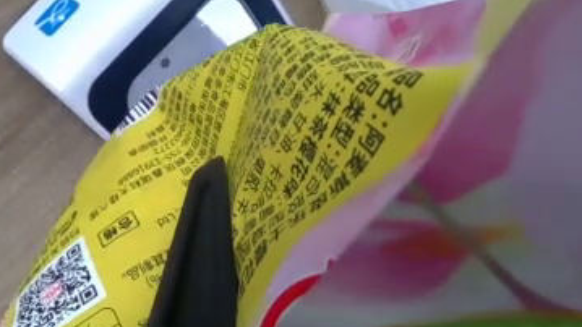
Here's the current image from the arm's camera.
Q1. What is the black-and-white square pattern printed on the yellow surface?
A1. A QR code

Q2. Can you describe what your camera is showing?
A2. A close-up of crinkled yellow and pink packaging covered in dark Chinese print, with a dark gripper finger in front of it and a white item with a black panel behind it on a brown surface.

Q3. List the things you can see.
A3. Yellow and pink printed packaging, a dark gripper finger, a white object with a black panel, and a brown surface.

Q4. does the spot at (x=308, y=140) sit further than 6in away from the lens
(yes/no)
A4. No.

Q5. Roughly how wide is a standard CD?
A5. A standard CD is about 12 centimetres across.

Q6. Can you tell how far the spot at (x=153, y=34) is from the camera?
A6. The spot at (x=153, y=34) sits about 7.7in away.

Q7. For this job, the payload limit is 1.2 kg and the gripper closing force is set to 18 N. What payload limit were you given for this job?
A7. The payload limit is 1.2 kg.

